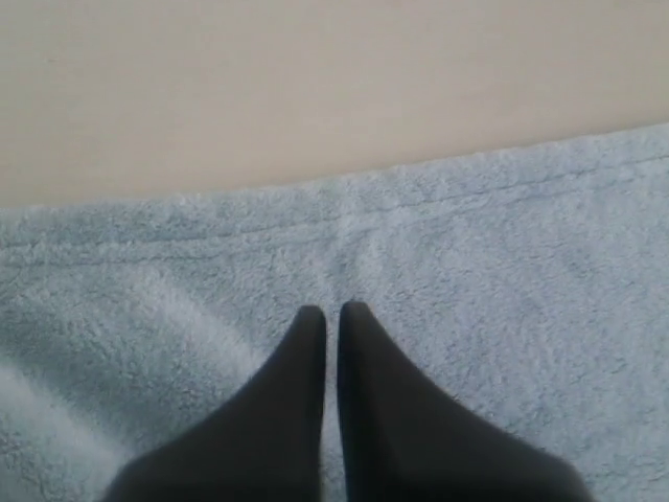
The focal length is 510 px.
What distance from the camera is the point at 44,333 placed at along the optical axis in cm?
17.3

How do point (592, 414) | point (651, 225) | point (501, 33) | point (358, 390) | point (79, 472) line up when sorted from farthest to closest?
point (501, 33)
point (651, 225)
point (592, 414)
point (79, 472)
point (358, 390)

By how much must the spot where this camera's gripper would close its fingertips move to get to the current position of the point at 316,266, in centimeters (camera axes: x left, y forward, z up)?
(0.8, 7.2, 1.7)

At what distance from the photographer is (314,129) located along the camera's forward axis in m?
0.21

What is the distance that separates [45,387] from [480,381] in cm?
14.7

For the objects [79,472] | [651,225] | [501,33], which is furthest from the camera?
[501,33]

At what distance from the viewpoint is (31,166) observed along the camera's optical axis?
0.628 ft

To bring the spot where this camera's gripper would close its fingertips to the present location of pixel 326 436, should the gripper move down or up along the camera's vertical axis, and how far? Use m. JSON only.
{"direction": "down", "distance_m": 0.038}

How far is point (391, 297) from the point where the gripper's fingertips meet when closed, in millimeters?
75

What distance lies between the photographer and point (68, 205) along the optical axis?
18.8cm

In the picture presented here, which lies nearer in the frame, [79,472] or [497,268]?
[79,472]

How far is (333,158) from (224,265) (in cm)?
6.1

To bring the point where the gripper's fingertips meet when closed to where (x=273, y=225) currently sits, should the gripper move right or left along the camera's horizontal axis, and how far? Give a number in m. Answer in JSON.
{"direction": "left", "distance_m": 0.024}

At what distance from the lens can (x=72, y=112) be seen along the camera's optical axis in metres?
0.20

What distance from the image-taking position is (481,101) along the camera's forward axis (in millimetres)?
227

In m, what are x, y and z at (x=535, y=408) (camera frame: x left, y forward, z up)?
(-0.072, 0.184, -0.064)

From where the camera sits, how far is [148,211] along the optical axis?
191 millimetres

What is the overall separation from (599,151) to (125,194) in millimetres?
196

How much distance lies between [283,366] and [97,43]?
0.613 ft

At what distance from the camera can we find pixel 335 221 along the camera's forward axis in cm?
19.9

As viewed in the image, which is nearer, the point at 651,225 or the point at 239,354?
the point at 239,354

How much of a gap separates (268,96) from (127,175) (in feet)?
0.21

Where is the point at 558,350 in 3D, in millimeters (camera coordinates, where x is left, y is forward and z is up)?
(-84, 193, -46)

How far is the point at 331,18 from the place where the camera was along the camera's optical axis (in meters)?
0.23

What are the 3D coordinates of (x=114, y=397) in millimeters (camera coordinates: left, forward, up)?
(71, 169, -56)

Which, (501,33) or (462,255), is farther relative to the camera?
(501,33)

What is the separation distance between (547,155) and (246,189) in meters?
0.13
